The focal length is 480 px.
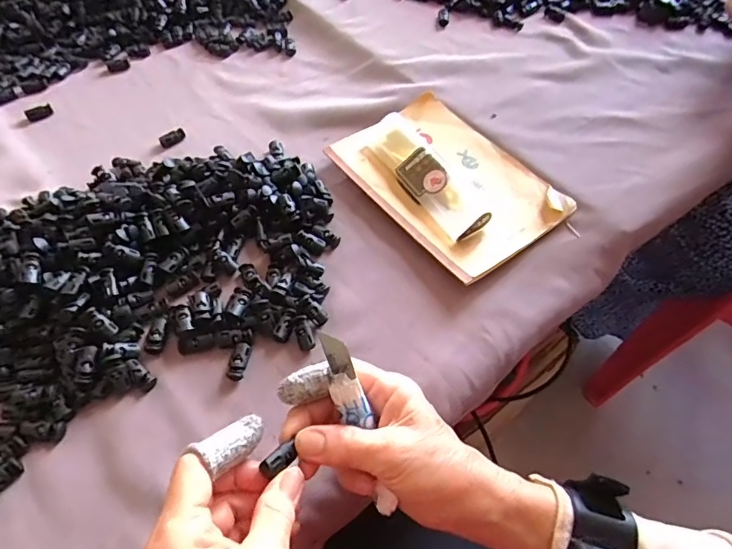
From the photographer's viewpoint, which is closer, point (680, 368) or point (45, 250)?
point (45, 250)

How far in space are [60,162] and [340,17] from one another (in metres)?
0.381

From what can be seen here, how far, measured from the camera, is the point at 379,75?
0.566m

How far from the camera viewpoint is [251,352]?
1.222ft

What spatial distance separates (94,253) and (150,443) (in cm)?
16.1

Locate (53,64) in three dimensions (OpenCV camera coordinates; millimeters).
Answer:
(-377, -253, 577)

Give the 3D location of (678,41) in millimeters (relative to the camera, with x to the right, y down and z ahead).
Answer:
(407, -303, 623)

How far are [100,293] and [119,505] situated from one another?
0.523ft

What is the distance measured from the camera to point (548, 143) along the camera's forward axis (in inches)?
19.57

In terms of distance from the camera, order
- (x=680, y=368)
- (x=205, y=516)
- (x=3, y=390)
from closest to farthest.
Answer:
1. (x=205, y=516)
2. (x=3, y=390)
3. (x=680, y=368)

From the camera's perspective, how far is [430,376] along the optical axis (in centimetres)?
36.8

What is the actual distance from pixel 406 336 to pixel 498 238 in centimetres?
12.6

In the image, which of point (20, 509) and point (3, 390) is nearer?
point (20, 509)

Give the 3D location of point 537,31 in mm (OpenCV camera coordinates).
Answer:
(217, -308, 607)

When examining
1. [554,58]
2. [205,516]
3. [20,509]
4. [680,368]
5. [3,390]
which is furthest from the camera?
[680,368]

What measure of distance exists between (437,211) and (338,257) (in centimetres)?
10.0

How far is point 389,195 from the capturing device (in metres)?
0.457

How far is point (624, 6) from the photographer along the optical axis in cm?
63.5

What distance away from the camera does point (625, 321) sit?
0.850 m

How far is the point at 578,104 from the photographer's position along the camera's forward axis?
1.757 ft

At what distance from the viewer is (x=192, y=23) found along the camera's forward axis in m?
0.626

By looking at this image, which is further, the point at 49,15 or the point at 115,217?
the point at 49,15

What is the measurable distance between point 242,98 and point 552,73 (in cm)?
36.4
